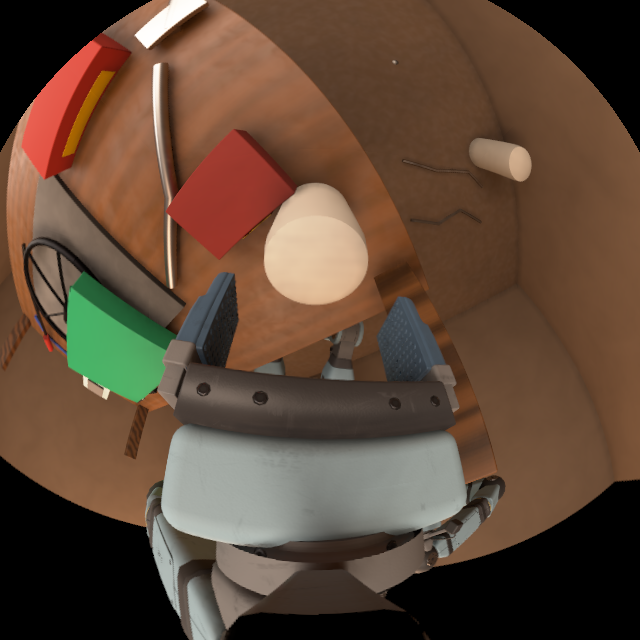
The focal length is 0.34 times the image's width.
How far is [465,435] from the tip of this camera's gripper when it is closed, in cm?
16.7

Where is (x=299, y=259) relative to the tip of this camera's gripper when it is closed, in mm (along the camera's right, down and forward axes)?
(-12, -37, 24)

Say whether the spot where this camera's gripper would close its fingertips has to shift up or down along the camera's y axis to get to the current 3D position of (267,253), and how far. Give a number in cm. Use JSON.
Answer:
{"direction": "up", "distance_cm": 4.4}

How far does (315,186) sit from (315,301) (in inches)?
5.33

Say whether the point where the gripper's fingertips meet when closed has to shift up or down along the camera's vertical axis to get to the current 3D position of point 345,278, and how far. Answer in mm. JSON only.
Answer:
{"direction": "up", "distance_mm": 25}

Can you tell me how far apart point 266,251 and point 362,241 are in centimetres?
7.4

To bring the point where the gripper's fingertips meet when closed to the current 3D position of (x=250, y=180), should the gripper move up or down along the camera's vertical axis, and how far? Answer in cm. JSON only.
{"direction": "up", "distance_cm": 13.8}

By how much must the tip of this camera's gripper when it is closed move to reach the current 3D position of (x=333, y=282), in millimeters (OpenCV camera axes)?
(14, -23, 40)

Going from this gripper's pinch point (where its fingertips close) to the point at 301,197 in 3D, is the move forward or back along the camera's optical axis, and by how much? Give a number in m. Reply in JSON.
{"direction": "forward", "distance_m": 0.047}

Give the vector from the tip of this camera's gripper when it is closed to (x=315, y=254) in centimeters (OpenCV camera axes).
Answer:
(0.0, -4.0, 2.1)

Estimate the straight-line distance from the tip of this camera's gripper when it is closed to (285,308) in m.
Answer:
0.253

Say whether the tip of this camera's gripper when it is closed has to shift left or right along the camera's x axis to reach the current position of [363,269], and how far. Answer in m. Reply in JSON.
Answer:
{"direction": "right", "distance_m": 0.038}

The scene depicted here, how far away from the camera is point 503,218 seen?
951 mm

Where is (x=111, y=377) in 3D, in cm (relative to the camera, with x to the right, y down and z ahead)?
(-61.7, 17.0, 41.7)

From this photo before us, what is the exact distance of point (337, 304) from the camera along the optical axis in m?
0.374

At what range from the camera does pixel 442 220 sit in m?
1.012

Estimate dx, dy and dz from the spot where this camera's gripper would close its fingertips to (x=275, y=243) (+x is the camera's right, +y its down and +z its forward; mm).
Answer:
(-30, -49, 20)

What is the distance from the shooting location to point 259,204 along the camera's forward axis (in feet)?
0.678

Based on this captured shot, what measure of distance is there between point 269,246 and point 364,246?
72mm

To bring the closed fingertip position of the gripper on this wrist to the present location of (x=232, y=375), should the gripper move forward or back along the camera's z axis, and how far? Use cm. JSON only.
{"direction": "back", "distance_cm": 6.9}
